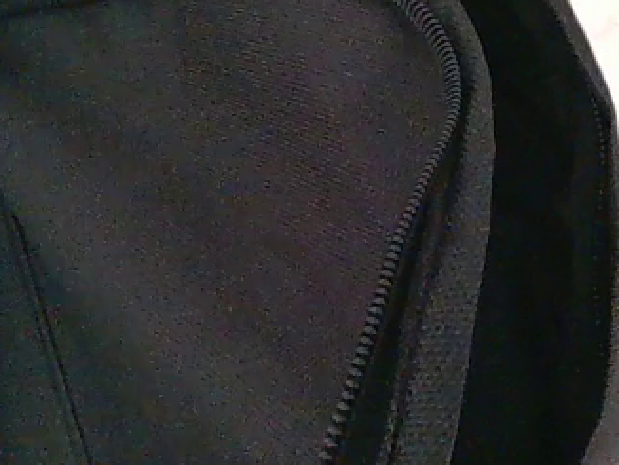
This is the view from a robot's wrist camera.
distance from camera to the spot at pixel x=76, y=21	9.8 inches
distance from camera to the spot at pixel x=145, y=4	9.3 inches
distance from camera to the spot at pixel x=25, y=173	9.7 inches
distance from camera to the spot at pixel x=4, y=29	10.4 inches
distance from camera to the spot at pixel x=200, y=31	8.6 inches
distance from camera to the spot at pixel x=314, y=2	7.7 inches
